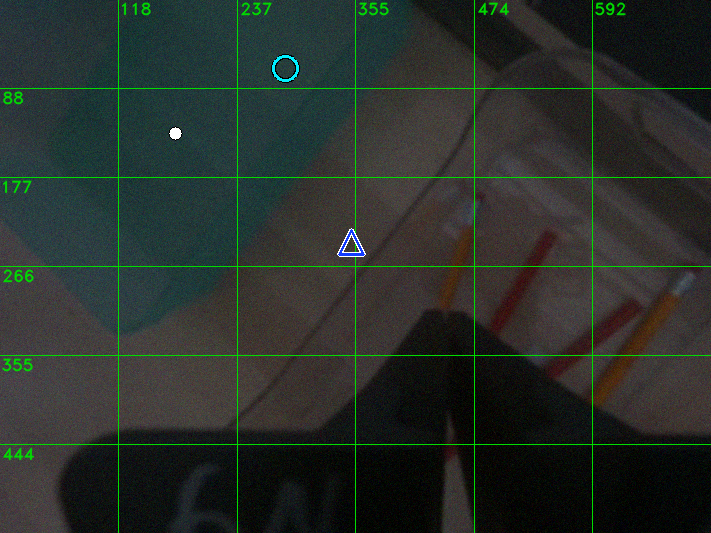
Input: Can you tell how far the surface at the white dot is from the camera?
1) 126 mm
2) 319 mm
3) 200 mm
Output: 2) 319 mm
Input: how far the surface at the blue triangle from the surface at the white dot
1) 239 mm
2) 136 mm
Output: 2) 136 mm
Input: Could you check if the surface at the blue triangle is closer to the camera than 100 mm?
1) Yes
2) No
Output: 2) No
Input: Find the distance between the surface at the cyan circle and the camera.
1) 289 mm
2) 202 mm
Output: 1) 289 mm
